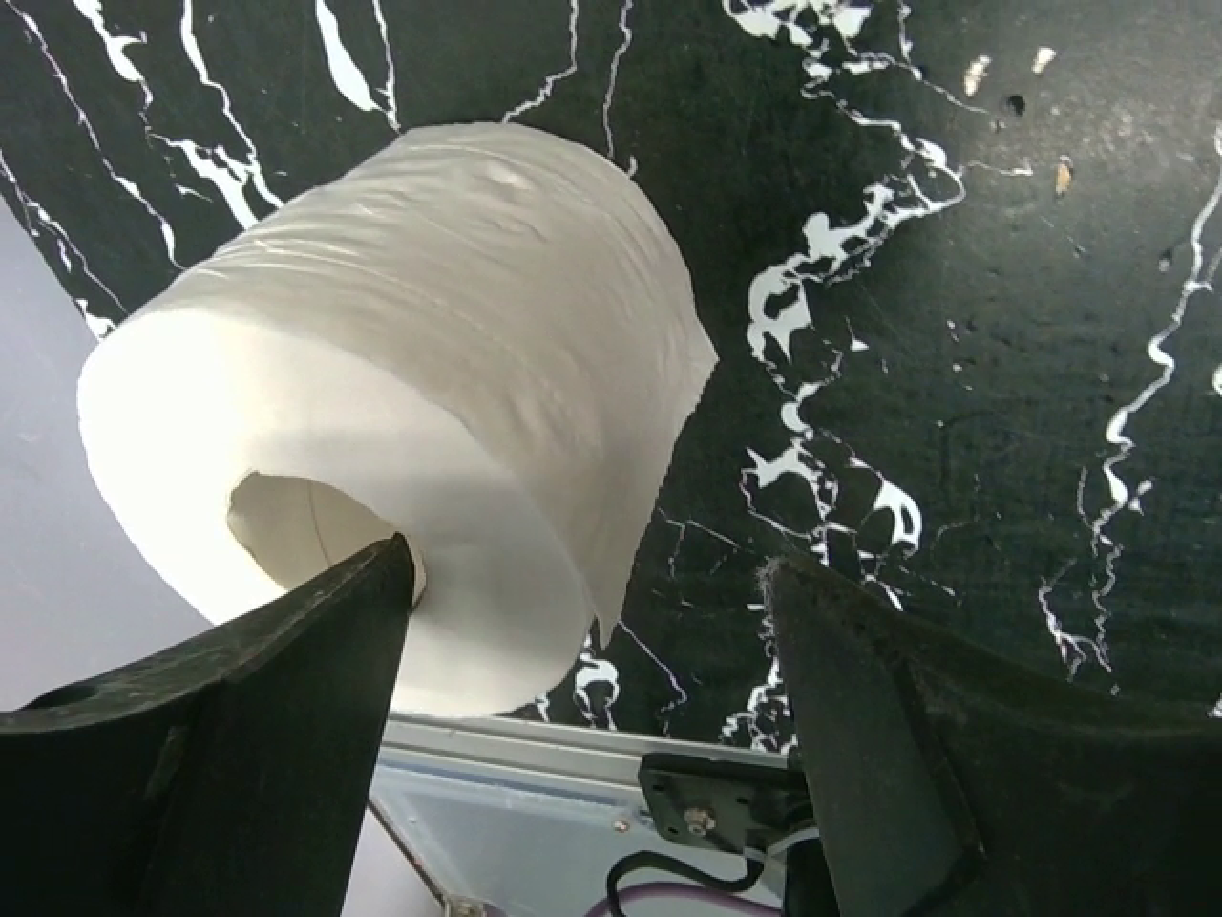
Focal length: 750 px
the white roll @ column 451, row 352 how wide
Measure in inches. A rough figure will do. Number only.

4

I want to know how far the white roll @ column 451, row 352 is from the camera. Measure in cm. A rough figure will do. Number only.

11

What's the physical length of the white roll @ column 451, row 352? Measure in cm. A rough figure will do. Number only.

14

